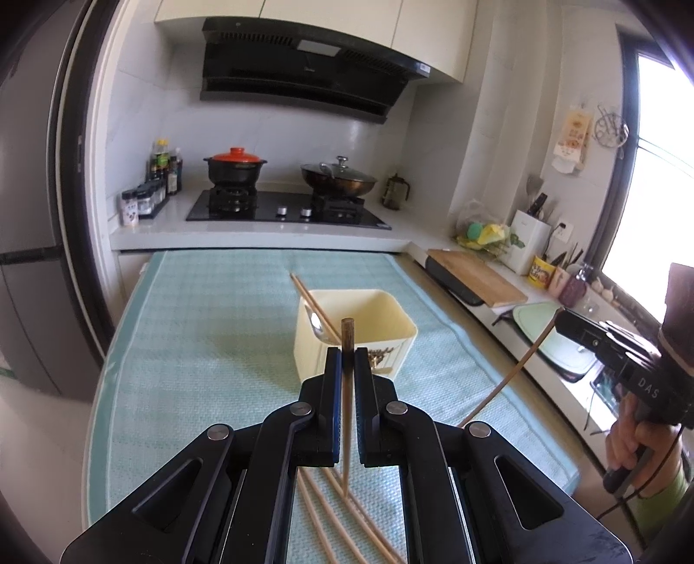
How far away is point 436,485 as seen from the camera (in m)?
0.049

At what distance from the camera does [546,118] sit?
2.411 ft

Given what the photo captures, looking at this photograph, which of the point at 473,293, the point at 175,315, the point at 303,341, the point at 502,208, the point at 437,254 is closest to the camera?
the point at 303,341

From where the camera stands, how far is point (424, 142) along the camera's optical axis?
1.163m

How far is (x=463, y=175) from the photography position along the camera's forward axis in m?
0.990

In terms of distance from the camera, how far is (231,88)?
82.2cm

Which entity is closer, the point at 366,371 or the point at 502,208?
the point at 366,371

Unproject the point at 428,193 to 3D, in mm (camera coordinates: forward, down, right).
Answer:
(1182, -448, 397)

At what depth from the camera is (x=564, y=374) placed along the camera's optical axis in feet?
1.429

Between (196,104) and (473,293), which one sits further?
(196,104)

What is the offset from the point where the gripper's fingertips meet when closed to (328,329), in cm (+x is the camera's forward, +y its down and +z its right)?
(28.1, 3.0, -2.4)

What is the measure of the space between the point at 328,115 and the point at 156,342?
1.223m

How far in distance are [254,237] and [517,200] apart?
1.052 m

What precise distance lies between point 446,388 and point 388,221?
826mm

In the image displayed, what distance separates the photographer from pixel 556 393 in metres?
0.426

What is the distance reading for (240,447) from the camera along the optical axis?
6.7 centimetres

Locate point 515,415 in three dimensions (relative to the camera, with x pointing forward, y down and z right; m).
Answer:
(0.415, 0.259, 0.345)

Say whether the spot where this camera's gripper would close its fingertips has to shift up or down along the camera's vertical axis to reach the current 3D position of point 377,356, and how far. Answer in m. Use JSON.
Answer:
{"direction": "down", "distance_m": 0.063}

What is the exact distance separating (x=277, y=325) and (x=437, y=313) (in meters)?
0.415

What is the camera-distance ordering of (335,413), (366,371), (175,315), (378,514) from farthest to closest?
(175,315) → (378,514) → (366,371) → (335,413)

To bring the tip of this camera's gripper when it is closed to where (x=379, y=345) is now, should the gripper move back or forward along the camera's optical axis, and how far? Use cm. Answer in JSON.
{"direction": "forward", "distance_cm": 22.8}

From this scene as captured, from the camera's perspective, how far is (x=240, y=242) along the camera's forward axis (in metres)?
0.748

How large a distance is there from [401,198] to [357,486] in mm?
1320

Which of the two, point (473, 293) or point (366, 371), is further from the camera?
point (473, 293)

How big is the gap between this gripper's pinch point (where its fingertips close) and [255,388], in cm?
31.8

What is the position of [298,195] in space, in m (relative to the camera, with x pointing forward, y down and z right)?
(1.200, -0.434, -0.220)

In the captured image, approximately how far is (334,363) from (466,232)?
1.104 m
